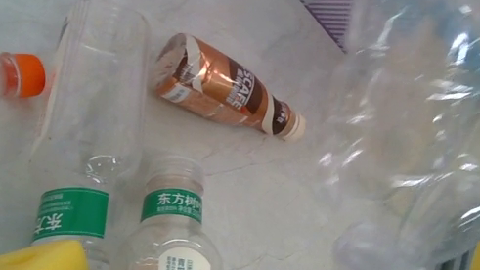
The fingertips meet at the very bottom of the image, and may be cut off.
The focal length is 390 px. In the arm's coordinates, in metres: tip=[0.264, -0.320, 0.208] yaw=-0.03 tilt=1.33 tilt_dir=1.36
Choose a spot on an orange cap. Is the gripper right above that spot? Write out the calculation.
Orange cap: at (23, 69)
Where the gripper would land: below the image
Offset right in the image ~ -0.100 m
Offset up in the image ~ 0.160 m
Image right, in the arm's axes = (cos(yaw), sin(yaw)) = (cos(-0.03), sin(-0.03)) = (1.000, -0.030)
Image up, in the arm's axes = (-sin(yaw), cos(yaw)) = (0.030, 1.000)
Move = offset right * image right + offset up * image up = -0.100 * (1.000, -0.030) + 0.160 * (0.030, 1.000) = (-0.095, 0.163) m
Goal = tip + move = (0.264, -0.320) + (-0.095, 0.163) = (0.169, -0.157) m
Length of the move = sqrt((-0.095)**2 + 0.163**2) = 0.189 m
Lined up (within 0.02 m)? 0.189 >= 0.02, so no
